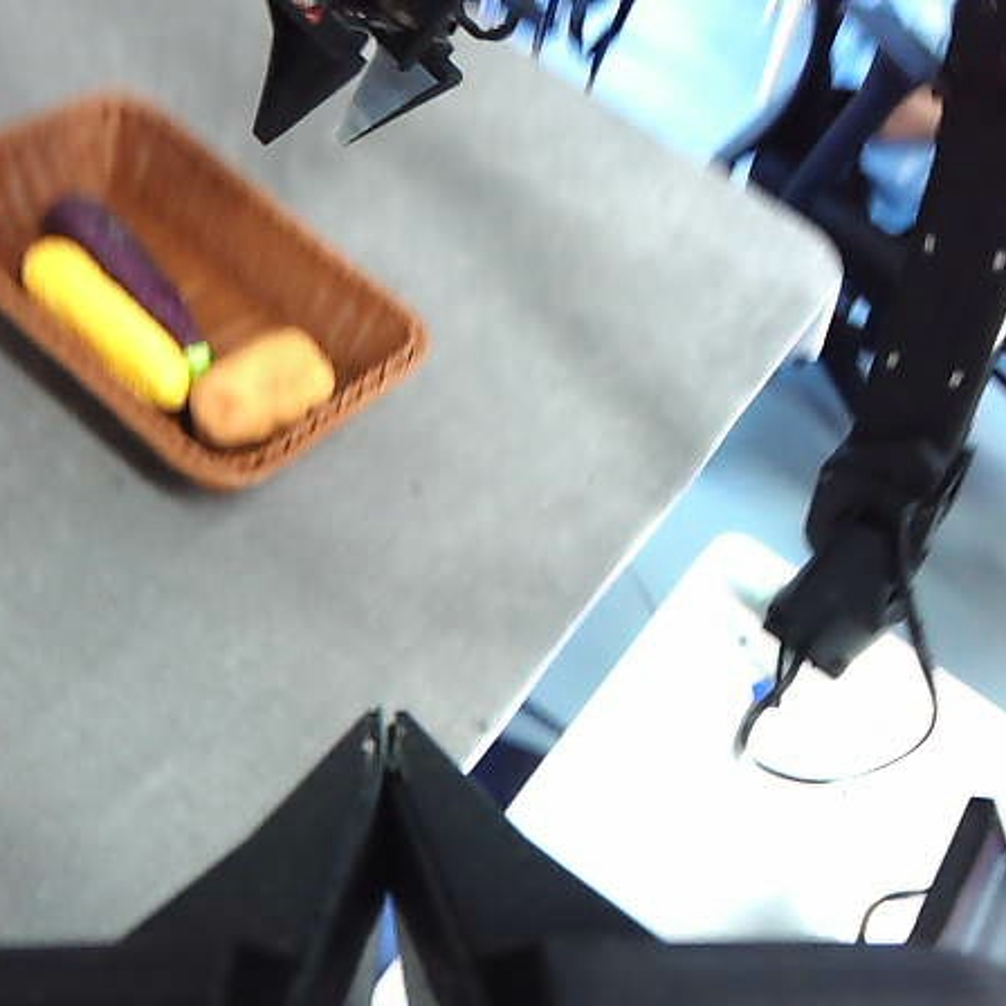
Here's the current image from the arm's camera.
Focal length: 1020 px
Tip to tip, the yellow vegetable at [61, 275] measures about 128mm.
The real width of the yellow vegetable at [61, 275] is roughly 37mm.
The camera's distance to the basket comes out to 677mm.
